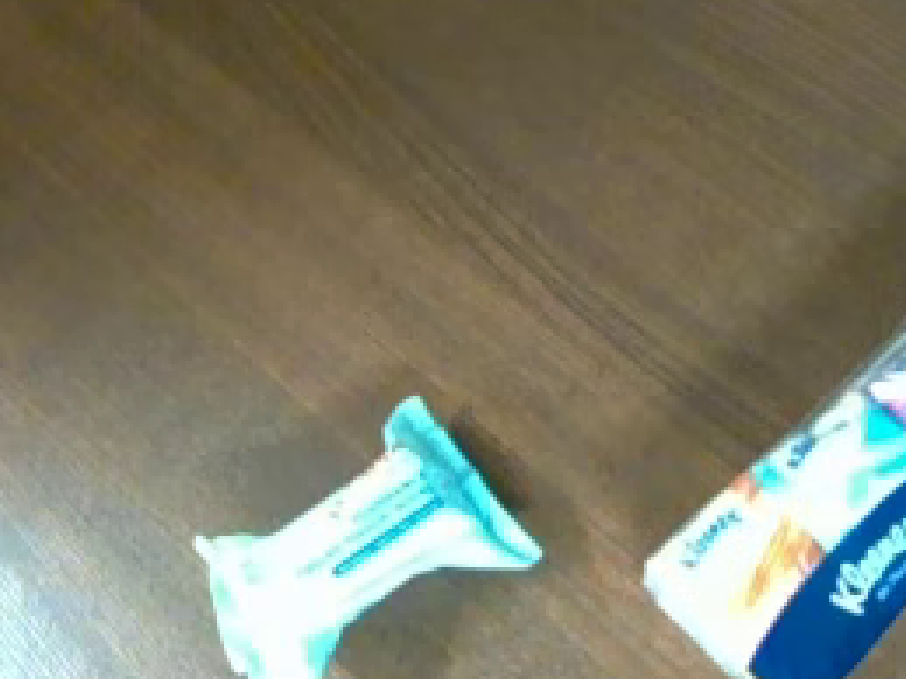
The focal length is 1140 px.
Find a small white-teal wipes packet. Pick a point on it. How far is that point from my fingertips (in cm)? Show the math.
Where the fingertips would meet: pixel (466, 590), depth ≈ 9.5 cm
Small white-teal wipes packet: pixel (355, 565), depth ≈ 43.1 cm
Forward = object depth − fingertip depth = 43.1 − 9.5 = 33.6 cm
Right of the fingertips ≈ -4.6 cm
Down from the fingertips ≈ 10.9 cm
Distance = √(forward² + right² + down²) = √(33.6² + (-4.6)² + 10.9²) = 35.6 cm
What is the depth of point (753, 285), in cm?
51.3
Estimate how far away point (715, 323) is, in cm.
50.7
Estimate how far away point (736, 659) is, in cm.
39.7
